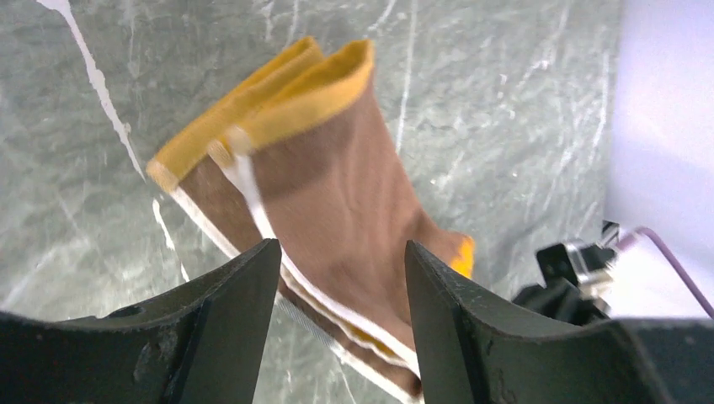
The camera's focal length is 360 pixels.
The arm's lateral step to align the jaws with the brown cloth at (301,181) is 27 mm to the left.
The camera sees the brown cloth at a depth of 213 mm.
